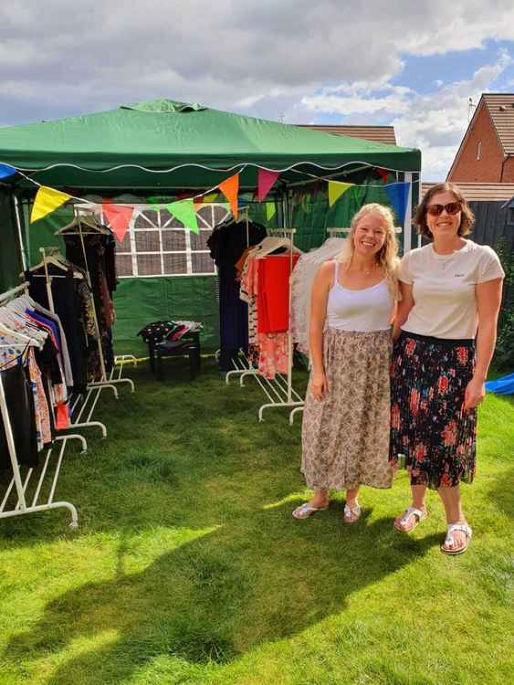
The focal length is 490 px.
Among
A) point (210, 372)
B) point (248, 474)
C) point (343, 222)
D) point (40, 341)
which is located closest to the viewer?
point (40, 341)

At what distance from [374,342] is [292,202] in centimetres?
360

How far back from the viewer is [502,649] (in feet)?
5.90

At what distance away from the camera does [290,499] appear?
114 inches

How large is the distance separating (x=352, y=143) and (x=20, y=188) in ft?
10.3

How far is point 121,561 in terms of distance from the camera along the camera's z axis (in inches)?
92.7

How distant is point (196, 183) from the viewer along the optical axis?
10.6 feet

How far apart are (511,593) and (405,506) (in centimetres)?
76

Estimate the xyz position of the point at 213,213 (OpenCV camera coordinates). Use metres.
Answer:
(-0.60, -1.77, 6.64)

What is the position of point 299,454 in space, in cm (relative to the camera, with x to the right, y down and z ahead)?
(31, 80, 350)

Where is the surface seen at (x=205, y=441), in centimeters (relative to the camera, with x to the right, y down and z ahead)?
(-40, 76, 375)

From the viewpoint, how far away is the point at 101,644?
186 centimetres

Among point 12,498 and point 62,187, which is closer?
point 12,498

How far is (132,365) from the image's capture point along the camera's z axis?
6.14 m

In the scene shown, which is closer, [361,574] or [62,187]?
[361,574]

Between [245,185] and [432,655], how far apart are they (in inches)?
148

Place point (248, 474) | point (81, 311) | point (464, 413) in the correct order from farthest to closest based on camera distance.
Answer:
point (81, 311) > point (248, 474) > point (464, 413)

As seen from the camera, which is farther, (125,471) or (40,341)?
(125,471)

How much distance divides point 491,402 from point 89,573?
3.59m

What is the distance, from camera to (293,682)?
5.56 ft

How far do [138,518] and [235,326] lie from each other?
2.91 metres

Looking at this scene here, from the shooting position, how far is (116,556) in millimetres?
2393

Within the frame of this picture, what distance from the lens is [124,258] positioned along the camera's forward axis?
6.39 m
